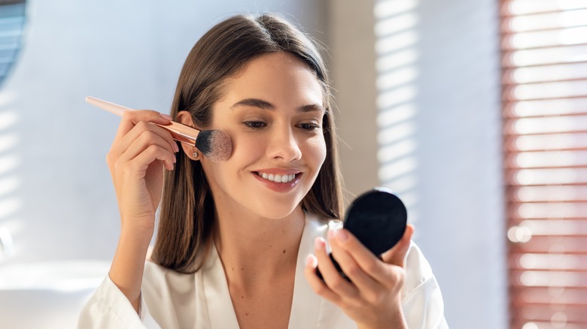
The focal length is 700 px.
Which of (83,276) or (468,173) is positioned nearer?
(83,276)

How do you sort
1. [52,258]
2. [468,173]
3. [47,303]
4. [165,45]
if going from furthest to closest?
1. [468,173]
2. [165,45]
3. [52,258]
4. [47,303]

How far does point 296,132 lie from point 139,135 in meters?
0.22

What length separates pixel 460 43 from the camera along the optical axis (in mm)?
2119

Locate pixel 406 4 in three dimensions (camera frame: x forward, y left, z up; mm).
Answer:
(2154, -344, 492)

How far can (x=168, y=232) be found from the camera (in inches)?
45.7

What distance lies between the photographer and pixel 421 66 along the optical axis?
2.13 m

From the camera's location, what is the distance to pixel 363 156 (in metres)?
2.21

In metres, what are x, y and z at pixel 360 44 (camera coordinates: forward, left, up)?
(2.22, -0.21, 0.38)

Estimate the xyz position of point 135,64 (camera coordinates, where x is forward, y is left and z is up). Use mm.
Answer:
(1702, 383, 241)

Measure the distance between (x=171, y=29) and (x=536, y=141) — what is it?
3.76 feet

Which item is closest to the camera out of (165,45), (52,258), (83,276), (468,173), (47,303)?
(47,303)

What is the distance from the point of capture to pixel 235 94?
1.01m

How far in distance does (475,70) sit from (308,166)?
1.26 metres

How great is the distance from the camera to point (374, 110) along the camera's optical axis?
2.19 meters

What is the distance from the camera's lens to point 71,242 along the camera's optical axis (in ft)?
5.03

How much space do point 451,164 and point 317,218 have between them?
1.03 meters

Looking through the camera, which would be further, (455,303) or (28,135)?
(455,303)

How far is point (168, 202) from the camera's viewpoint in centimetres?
117

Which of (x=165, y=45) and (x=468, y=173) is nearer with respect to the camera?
(x=165, y=45)

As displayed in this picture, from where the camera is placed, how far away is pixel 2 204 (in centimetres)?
139

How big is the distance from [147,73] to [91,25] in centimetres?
20

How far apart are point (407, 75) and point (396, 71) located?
0.12 ft
